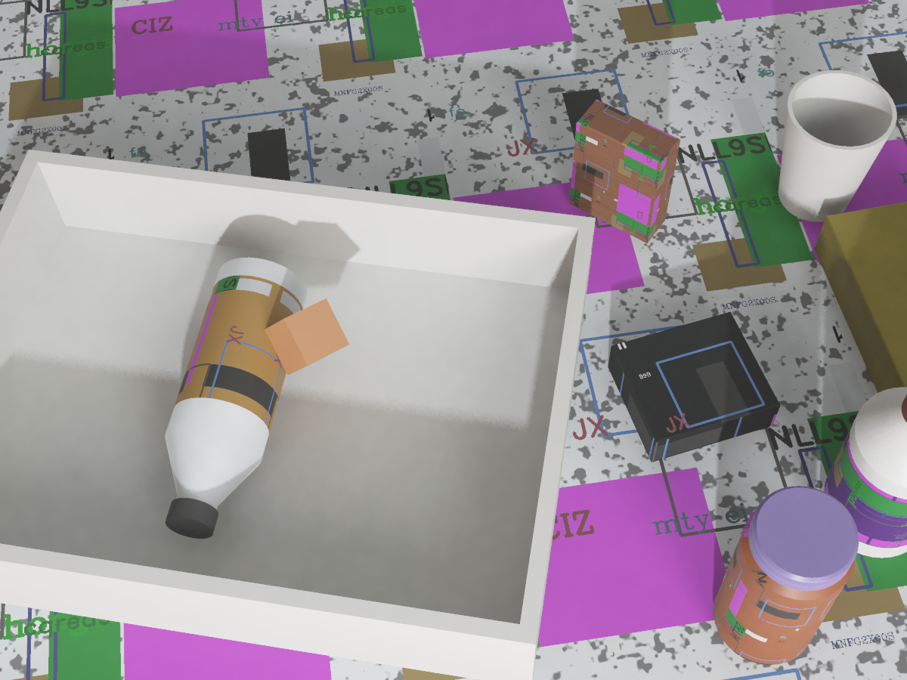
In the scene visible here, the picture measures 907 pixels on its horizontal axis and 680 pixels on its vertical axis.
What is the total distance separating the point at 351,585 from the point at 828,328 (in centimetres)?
37.8

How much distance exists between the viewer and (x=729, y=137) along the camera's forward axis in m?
1.005

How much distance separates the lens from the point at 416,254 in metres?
0.922

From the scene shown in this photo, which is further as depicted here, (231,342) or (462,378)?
(462,378)

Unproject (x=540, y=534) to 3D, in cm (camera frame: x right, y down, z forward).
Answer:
(5.0, 11.2, 74.6)

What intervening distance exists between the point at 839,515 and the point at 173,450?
0.399m

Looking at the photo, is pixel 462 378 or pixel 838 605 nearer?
pixel 838 605

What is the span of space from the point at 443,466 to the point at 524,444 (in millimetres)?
56

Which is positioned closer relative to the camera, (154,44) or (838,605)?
(838,605)

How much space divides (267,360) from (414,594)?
17.7cm

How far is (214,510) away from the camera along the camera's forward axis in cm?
79.7

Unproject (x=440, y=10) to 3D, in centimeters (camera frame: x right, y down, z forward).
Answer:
(-1.1, -27.6, 108.8)

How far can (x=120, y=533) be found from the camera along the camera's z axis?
830 mm

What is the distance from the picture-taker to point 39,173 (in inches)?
35.92

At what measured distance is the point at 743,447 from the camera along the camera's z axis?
858 mm

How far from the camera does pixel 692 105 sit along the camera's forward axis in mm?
1024

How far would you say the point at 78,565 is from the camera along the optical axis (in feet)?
2.431
